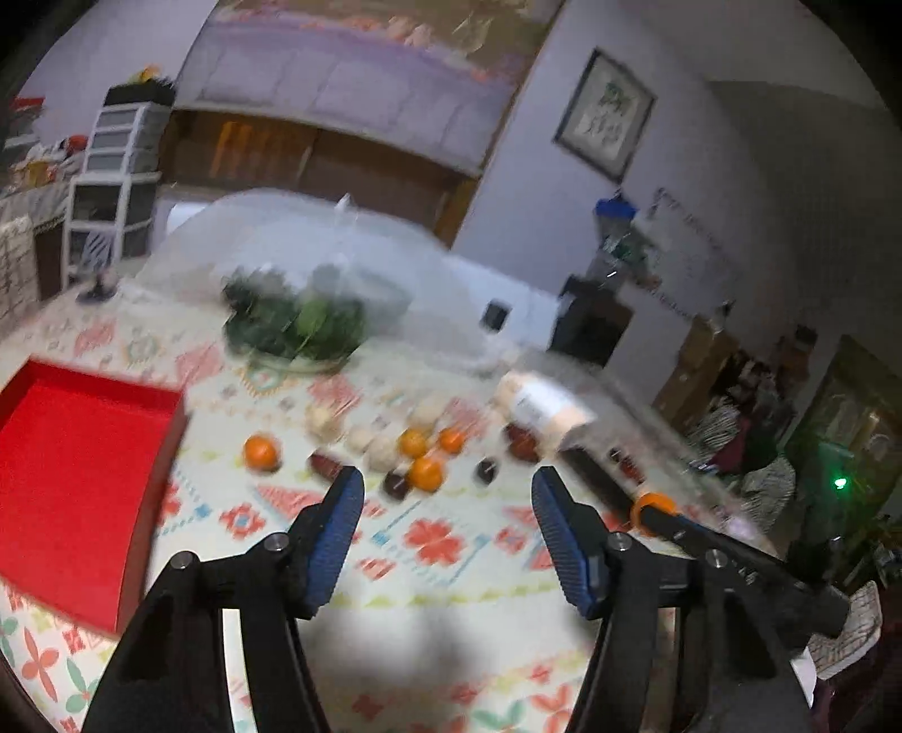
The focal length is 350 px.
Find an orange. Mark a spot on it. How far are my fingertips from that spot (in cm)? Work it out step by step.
Where the fingertips would meet: pixel (447, 472), depth ≈ 13.1 cm
Orange: pixel (424, 474), depth ≈ 31.7 cm
Forward = object depth - fingertip depth = 31.7 - 13.1 = 18.6 cm
Right of the fingertips ≈ -2.3 cm
Down from the fingertips ≈ 5.2 cm
Straight-line distance = √(forward² + right² + down²) = √(18.6² + (-2.3)² + 5.2²) = 19.4 cm
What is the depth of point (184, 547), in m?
0.173
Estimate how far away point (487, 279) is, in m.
1.104
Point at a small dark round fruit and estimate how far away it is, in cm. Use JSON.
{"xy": [486, 469], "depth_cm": 36.9}
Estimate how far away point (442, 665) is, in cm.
18.1
